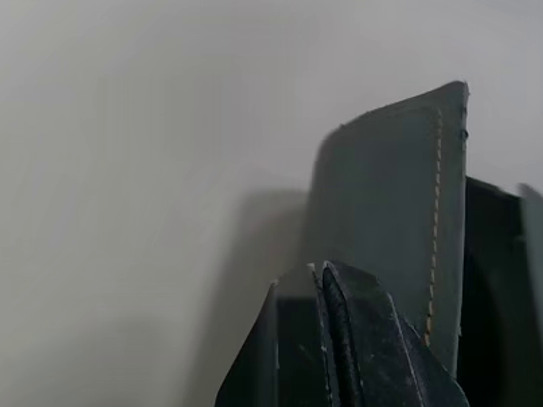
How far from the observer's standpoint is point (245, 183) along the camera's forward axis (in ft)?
0.533

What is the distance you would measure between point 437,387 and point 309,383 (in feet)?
0.052

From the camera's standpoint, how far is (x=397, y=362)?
0.065 metres

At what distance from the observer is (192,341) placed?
0.434 ft

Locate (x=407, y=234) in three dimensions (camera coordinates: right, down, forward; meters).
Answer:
(0.027, 0.006, 0.105)

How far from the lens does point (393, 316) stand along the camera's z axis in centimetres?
7.4

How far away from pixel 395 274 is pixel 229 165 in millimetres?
78

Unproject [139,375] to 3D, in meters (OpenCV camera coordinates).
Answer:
(-0.032, 0.041, 0.124)

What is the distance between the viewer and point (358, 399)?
6.0 cm

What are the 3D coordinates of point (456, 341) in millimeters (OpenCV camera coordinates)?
(29, 22, 83)

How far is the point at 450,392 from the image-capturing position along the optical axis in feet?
0.210

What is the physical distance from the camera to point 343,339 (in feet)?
0.225

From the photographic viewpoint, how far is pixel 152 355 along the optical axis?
0.419 ft

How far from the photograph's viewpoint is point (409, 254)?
0.101 metres

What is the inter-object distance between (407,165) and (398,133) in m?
0.012

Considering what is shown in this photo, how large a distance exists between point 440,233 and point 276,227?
0.065 metres

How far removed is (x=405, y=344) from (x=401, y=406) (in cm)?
1.1
